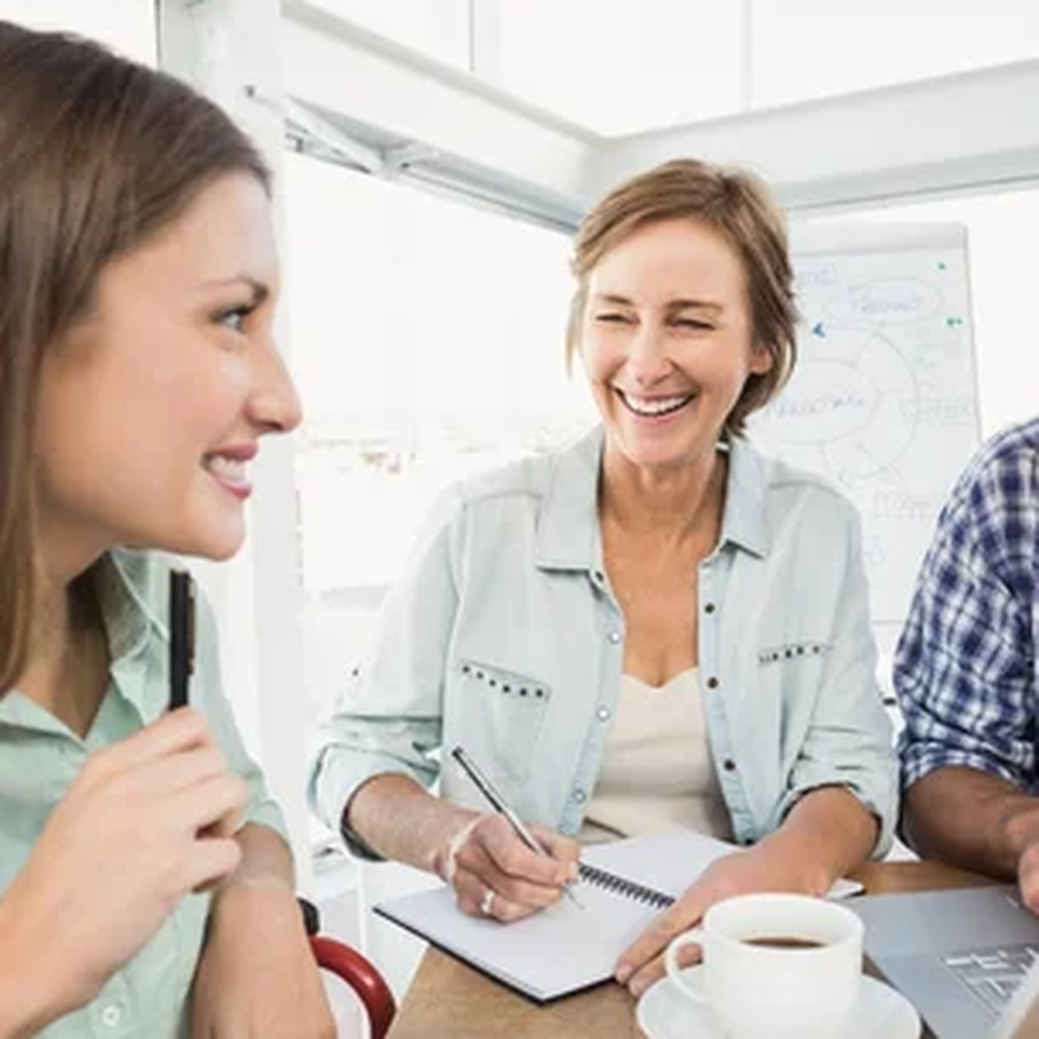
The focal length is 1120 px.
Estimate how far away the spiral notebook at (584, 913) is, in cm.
92.0
